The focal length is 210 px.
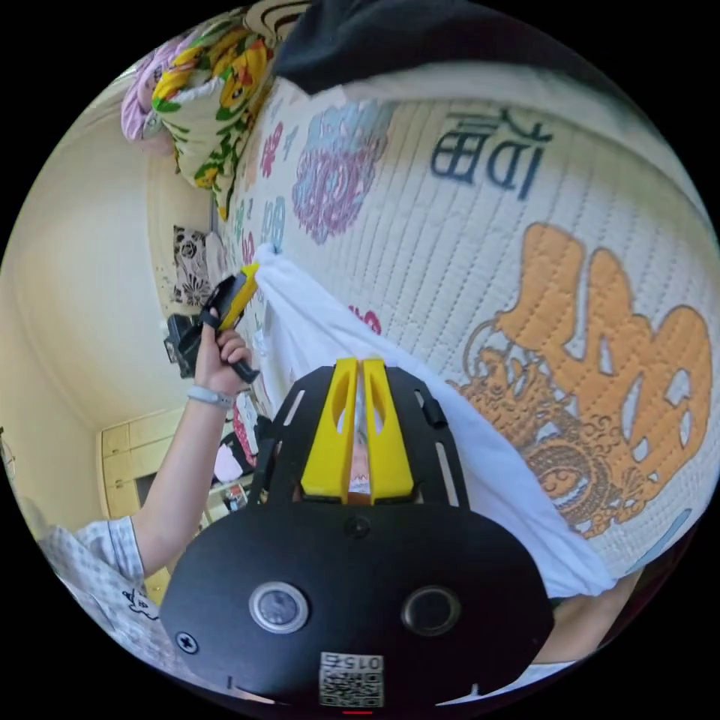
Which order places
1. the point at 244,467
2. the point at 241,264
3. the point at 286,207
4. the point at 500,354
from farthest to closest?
the point at 244,467, the point at 241,264, the point at 286,207, the point at 500,354

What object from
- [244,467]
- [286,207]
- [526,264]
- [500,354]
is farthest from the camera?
[244,467]

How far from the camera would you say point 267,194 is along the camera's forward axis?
0.267 meters

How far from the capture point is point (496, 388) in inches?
3.79

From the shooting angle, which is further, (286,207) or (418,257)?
(286,207)

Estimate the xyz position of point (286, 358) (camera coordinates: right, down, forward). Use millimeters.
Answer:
(-124, -10, 331)

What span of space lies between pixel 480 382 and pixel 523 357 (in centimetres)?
2.7

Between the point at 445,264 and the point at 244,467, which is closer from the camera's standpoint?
the point at 445,264

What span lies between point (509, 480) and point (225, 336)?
13.81 inches

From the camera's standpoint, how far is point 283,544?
0.039 meters

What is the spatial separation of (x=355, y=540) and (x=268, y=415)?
0.832 m

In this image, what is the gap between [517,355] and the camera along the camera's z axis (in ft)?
0.273

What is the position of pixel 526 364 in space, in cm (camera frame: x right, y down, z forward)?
(7.6, 0.0, 8.1)

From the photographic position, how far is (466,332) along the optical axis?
0.332 ft

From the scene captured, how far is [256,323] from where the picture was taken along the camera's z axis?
0.476 metres

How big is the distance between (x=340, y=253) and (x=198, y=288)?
154.0 centimetres

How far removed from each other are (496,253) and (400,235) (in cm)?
6.0

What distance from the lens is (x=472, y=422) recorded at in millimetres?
110

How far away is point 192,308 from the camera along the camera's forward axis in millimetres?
1201

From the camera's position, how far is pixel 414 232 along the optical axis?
10.6 cm

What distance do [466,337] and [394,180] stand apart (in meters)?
0.107

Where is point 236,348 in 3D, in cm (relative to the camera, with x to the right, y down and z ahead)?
(-18.2, -2.4, 27.3)

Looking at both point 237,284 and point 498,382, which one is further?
point 237,284
